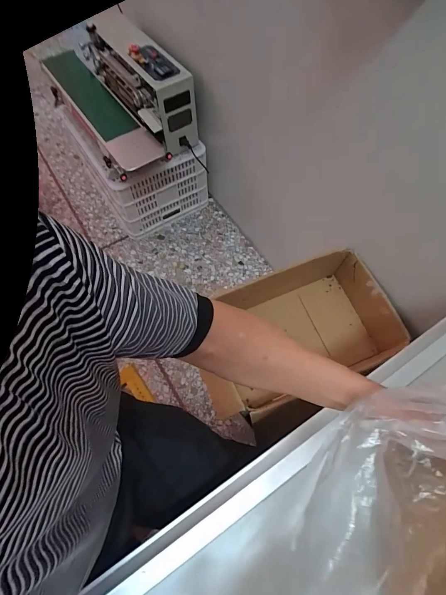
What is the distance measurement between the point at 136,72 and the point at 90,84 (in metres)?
0.326

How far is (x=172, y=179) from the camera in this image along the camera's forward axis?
1293 millimetres

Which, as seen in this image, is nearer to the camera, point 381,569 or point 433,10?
point 381,569

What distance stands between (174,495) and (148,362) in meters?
0.757

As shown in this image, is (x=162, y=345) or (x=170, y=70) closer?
(x=162, y=345)

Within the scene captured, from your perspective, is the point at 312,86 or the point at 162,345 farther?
the point at 312,86

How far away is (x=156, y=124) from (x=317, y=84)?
574 mm

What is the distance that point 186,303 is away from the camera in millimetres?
371

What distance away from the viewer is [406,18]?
53.3 centimetres

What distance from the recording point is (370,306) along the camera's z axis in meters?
0.879

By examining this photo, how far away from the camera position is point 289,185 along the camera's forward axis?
1.175 meters

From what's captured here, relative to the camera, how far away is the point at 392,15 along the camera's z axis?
0.521 metres

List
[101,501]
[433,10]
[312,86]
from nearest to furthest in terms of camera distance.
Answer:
[101,501]
[433,10]
[312,86]

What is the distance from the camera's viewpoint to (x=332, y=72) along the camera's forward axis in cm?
62.8

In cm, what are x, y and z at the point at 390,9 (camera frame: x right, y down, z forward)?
(25.6, -44.0, 50.5)

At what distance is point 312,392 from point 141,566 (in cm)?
29.4

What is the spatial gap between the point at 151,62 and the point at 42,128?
3.815 ft

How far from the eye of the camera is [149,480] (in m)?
0.501

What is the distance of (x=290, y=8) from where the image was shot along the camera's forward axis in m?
0.435

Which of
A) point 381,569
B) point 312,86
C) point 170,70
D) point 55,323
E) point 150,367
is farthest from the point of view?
point 150,367

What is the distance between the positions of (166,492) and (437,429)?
1.280 feet

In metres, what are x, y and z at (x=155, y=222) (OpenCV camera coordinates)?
(-0.294, -0.327, 1.443)

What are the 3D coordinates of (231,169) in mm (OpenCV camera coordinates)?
(35, -499, 1291)
